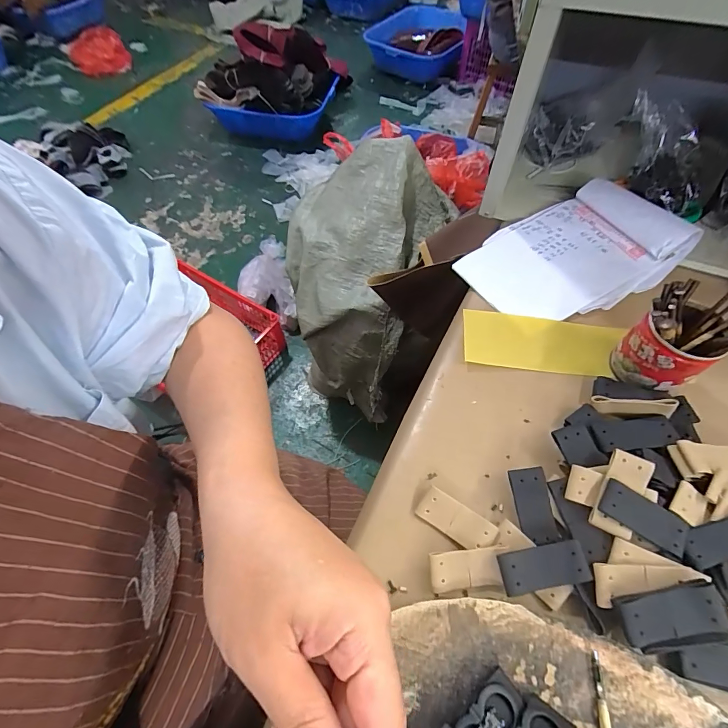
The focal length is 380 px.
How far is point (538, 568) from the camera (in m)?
0.271
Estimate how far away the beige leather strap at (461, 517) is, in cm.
30.2
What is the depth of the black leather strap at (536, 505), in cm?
30.0
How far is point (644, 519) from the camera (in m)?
0.275
